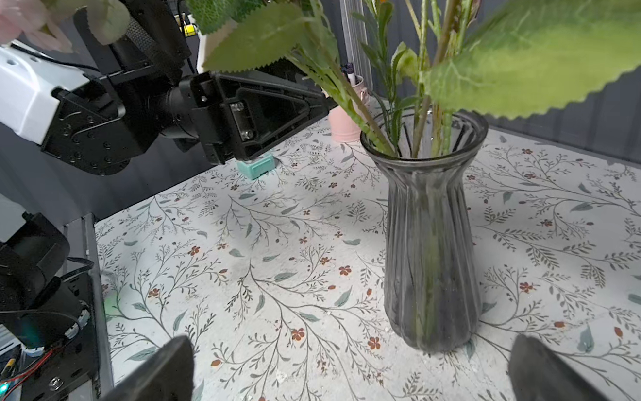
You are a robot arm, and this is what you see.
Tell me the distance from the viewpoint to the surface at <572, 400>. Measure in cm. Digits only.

7.0

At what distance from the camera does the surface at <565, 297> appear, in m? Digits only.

0.338

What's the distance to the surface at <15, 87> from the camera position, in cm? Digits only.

29.7

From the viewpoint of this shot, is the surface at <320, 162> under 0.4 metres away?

no

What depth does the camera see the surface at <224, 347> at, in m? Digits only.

0.405

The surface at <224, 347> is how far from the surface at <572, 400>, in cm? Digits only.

38.9

